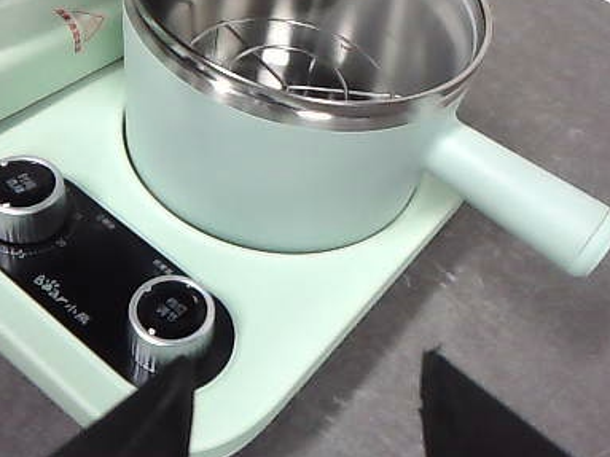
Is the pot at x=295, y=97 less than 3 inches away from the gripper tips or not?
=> No
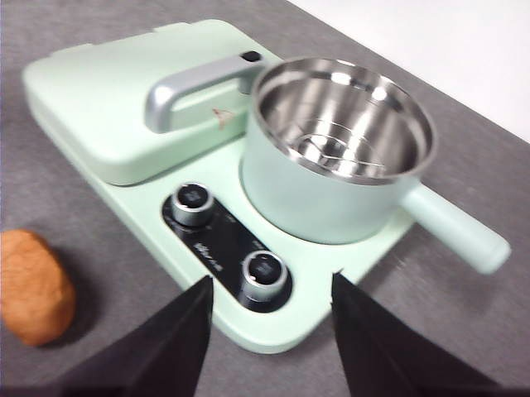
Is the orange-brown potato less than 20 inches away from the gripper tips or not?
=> Yes
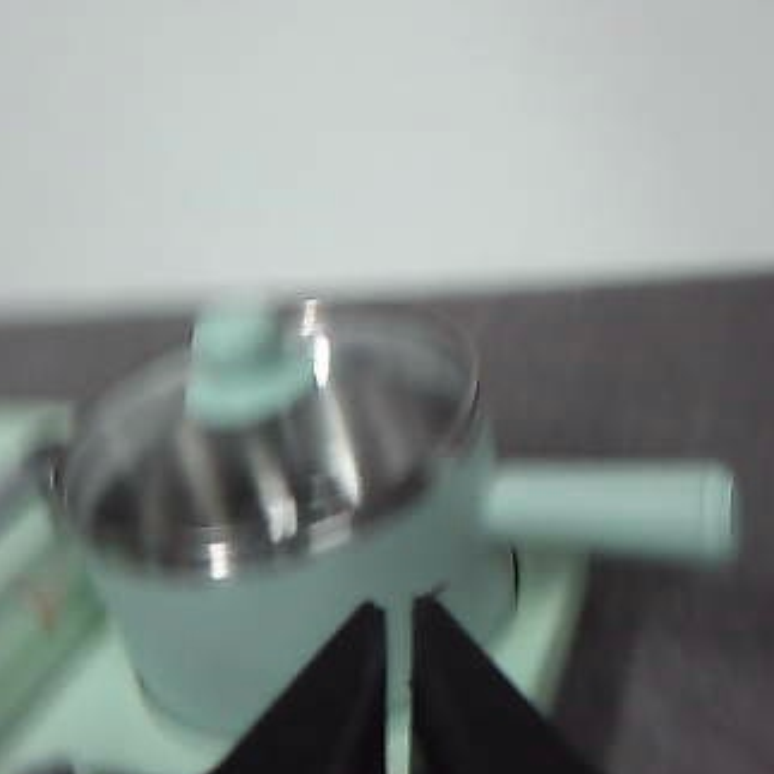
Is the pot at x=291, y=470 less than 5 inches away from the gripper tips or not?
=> No
